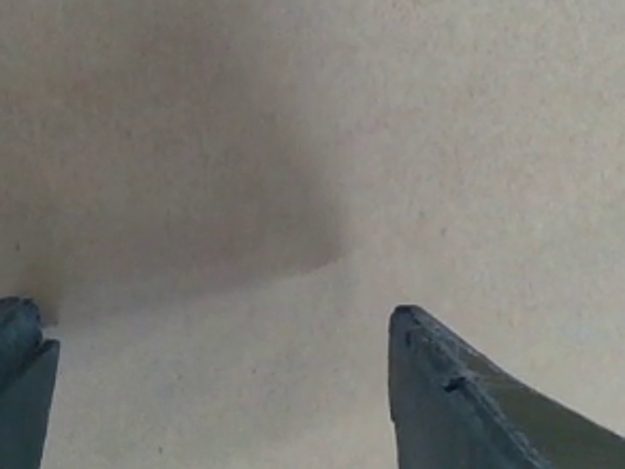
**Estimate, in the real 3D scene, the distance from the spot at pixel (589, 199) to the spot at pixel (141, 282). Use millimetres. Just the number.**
88

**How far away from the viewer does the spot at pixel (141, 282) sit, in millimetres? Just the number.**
155

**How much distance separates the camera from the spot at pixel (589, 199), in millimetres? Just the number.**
183

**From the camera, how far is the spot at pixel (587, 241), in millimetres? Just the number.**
189

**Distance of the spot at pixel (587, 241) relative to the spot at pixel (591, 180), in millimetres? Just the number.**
15

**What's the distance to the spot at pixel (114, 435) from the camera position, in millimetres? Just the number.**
173

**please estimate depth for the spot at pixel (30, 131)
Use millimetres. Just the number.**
133

